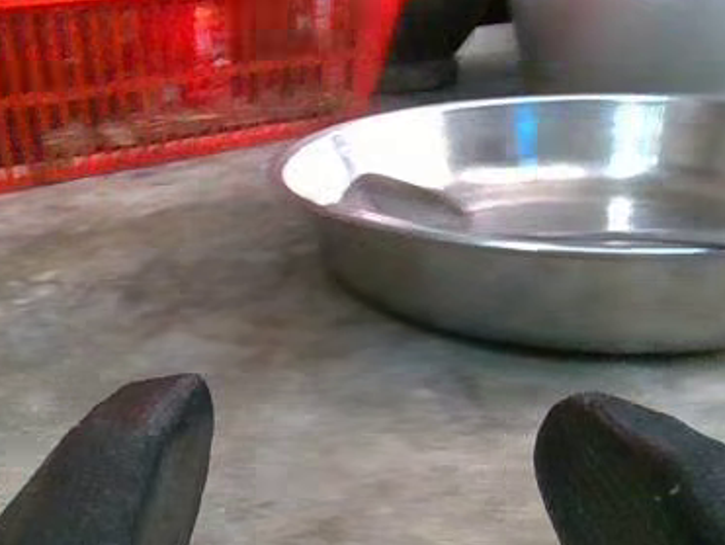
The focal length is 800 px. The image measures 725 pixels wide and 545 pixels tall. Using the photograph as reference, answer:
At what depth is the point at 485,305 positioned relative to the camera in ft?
0.62

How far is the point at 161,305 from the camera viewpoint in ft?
0.78

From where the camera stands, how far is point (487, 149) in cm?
32.4

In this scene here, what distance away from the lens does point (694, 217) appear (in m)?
0.27

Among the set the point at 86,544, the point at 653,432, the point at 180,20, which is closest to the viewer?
the point at 86,544

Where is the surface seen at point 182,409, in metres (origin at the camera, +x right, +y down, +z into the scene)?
(-0.021, 0.016, 0.092)

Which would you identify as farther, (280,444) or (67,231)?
(67,231)

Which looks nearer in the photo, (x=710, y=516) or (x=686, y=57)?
(x=710, y=516)

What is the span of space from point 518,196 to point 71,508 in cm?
25.6

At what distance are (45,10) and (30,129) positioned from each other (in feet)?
0.18

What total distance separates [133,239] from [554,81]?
287 millimetres

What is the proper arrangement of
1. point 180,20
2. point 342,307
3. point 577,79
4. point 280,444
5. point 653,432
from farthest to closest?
point 577,79 > point 180,20 > point 342,307 > point 280,444 > point 653,432

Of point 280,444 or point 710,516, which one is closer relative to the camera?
point 710,516

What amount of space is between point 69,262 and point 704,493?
24.7 centimetres

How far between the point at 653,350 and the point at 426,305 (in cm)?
5.5

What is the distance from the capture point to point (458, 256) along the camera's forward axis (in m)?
0.18

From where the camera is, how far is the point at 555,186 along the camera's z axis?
1.025 feet

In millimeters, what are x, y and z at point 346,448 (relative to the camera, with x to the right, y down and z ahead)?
(-3, 37, 162)

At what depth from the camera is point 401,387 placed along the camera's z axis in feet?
0.60

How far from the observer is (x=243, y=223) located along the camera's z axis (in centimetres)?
30.6

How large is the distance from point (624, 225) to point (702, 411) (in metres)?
0.11

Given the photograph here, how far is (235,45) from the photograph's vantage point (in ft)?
1.31

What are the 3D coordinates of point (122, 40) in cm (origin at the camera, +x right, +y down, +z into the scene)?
(-10.9, -10.5, 36.6)
